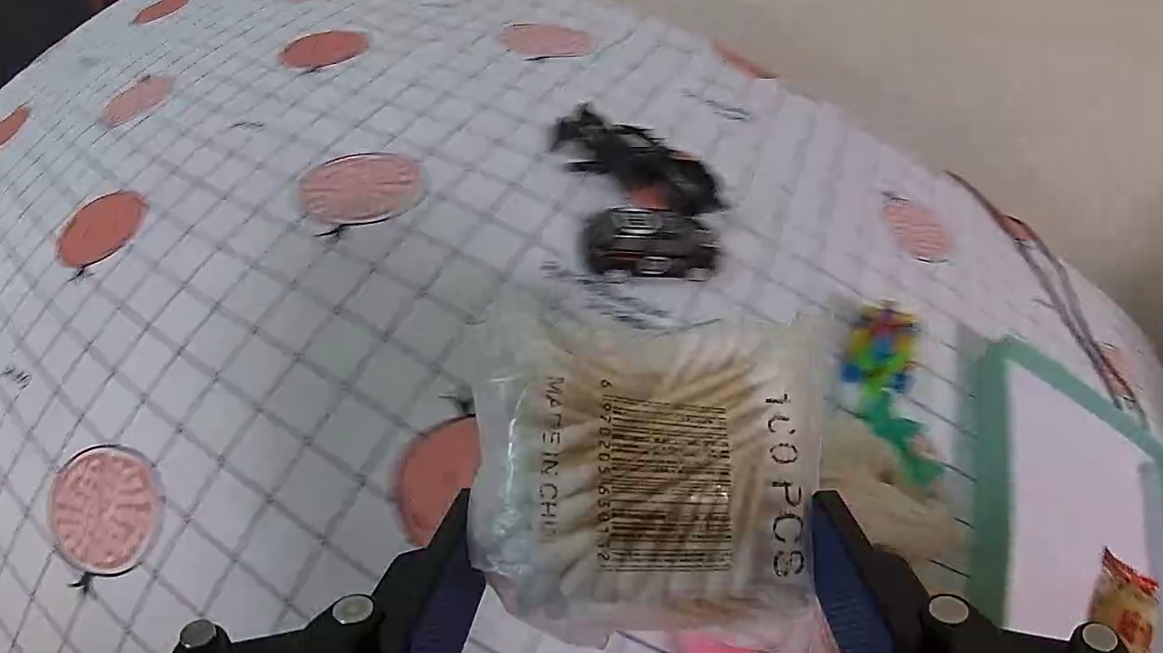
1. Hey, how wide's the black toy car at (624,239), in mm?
About 33 mm across.
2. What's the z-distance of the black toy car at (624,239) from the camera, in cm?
Somewhere near 25.9 cm.
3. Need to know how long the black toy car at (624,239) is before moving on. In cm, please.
around 6.7 cm
